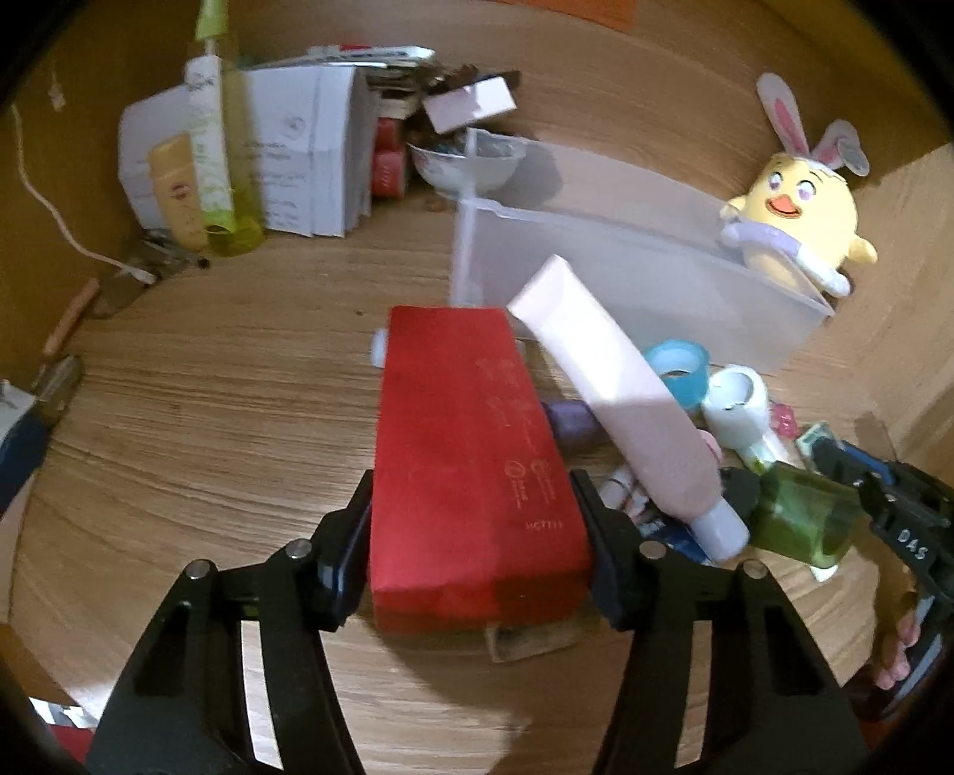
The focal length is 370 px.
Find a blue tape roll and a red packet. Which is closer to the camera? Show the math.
Blue tape roll: pixel (680, 364), depth ≈ 17.1 cm
Red packet: pixel (478, 531), depth ≈ 8.3 cm
Depths: 8.3 < 17.1
Answer: red packet
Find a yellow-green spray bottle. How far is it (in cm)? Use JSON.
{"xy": [226, 216], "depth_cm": 19.8}
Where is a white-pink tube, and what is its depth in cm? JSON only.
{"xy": [631, 402], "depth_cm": 13.5}
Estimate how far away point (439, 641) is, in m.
0.101
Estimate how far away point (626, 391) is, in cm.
13.6
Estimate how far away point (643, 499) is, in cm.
13.0
